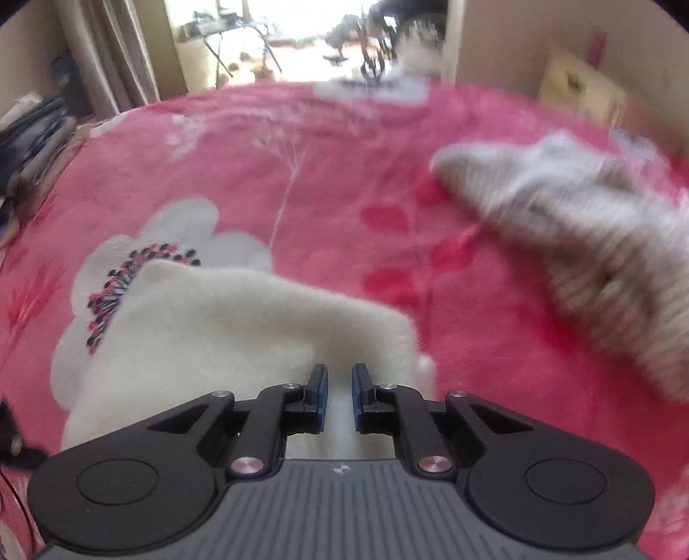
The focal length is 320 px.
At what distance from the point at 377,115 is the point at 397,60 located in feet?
4.709

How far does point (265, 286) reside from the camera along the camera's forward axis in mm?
170

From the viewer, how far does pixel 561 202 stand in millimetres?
230

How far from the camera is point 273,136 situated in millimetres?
379

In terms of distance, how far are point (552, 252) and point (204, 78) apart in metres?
2.262

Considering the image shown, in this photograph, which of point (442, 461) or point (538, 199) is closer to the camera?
point (442, 461)

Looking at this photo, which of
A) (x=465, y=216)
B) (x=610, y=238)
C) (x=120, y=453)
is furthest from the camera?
(x=465, y=216)

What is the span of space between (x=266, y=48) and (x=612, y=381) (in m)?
2.913

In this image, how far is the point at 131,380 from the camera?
0.135 metres

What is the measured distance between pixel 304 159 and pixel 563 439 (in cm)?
36.4

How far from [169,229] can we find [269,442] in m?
0.302

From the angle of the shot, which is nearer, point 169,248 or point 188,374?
point 188,374

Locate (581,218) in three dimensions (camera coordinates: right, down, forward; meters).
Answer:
(0.201, -0.066, 0.209)

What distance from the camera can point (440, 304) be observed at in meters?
0.240

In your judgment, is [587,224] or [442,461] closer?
[442,461]

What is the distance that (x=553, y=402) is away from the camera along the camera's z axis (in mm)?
190

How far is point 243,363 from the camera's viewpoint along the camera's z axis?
0.143 metres

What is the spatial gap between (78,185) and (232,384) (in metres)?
0.505

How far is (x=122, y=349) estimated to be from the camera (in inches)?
5.79

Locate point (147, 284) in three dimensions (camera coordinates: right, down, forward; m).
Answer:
(-0.121, -0.008, 0.176)

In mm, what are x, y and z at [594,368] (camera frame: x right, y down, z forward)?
(206, 58, 199)

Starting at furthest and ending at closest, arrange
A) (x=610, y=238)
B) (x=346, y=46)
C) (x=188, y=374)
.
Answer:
1. (x=346, y=46)
2. (x=610, y=238)
3. (x=188, y=374)

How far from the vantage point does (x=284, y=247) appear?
279mm
